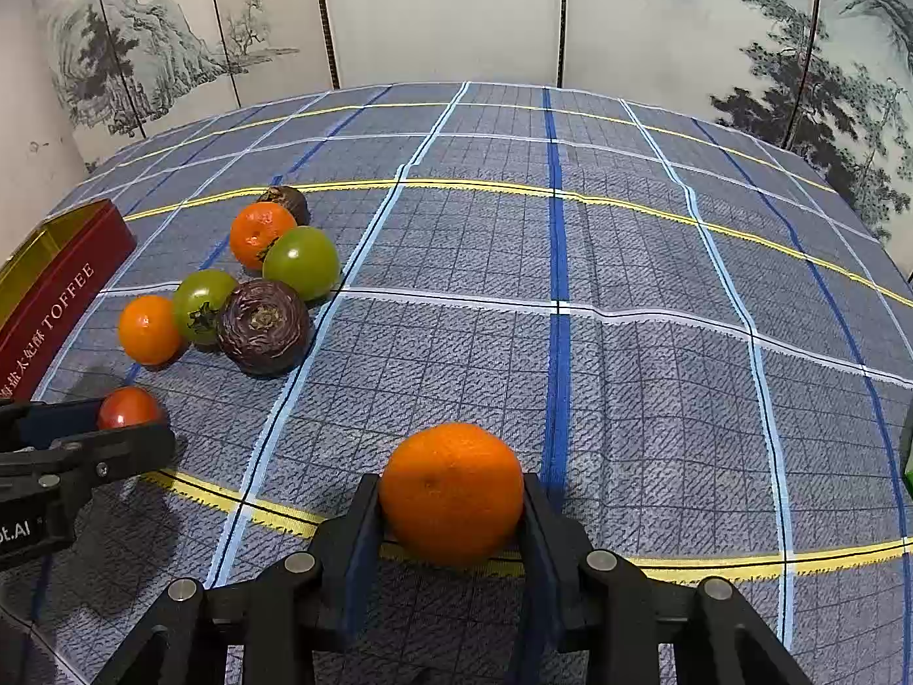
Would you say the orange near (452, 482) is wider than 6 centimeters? No
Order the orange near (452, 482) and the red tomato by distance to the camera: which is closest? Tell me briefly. The orange is closest.
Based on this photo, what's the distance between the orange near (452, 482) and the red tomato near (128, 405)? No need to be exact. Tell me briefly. Straight line: 13 centimeters.
